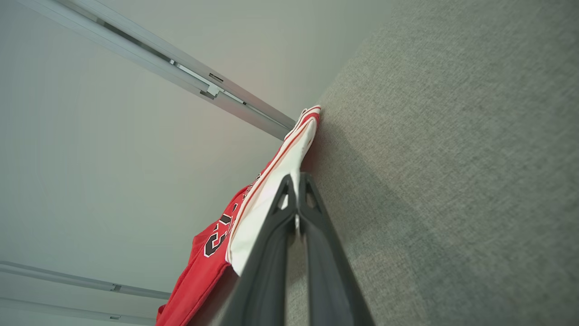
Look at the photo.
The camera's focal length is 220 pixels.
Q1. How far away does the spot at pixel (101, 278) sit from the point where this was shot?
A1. It's roughly 82.3 centimeters from the lens.

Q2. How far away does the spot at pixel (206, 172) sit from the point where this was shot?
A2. It's roughly 63.8 centimeters from the lens.

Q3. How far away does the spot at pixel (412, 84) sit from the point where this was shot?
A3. It's roughly 17.7 centimeters from the lens.

